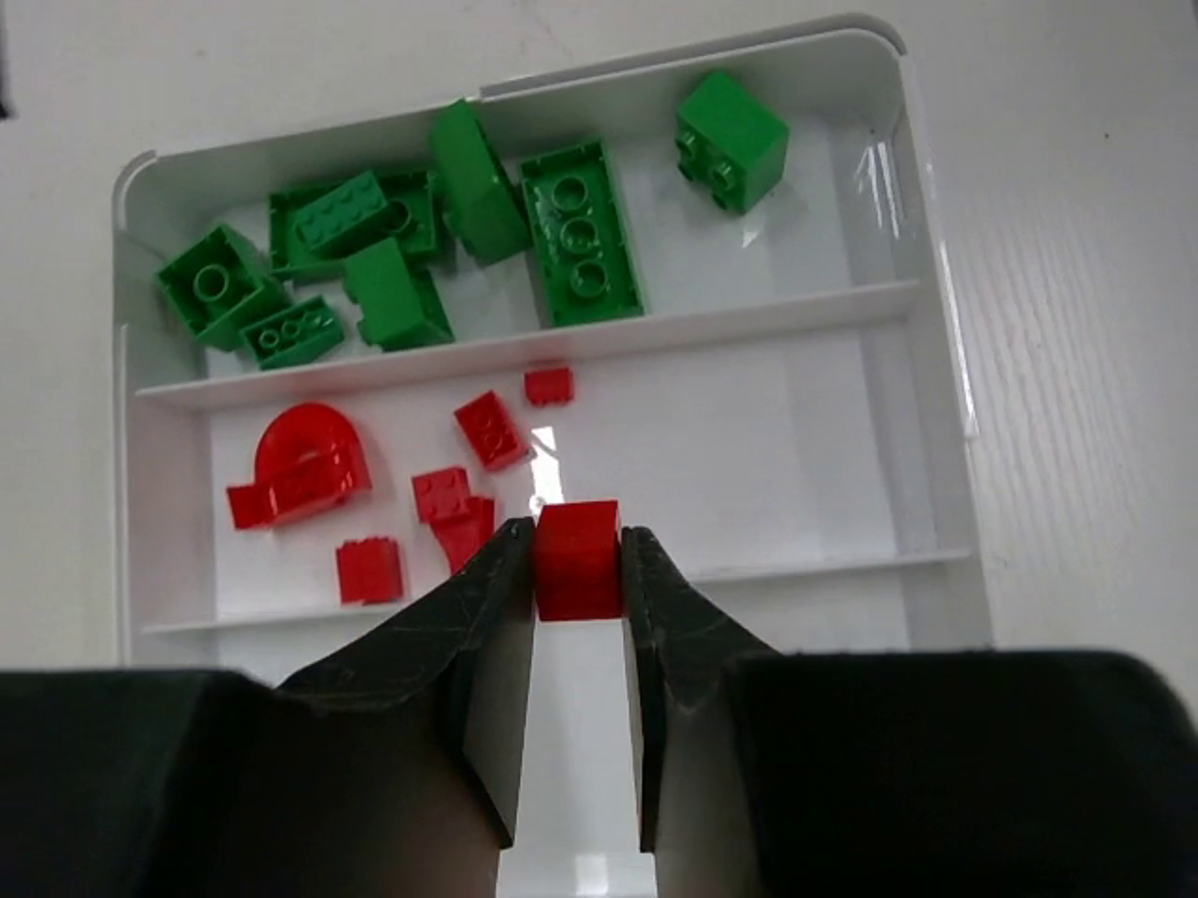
Prompt: Suppose I flip the picture like a mirror. Where does the green lego located at (x=730, y=139) land relative to the small green square brick located at (x=397, y=298): right or left?
Response: left

Prompt: Suppose a detector swapped the horizontal pixel positions of the small green square brick located at (x=397, y=298) and the green lego located at (x=730, y=139), with x growing rightward. Would the x-value it gives the small green square brick located at (x=397, y=298) be too small or too large?
Response: too large

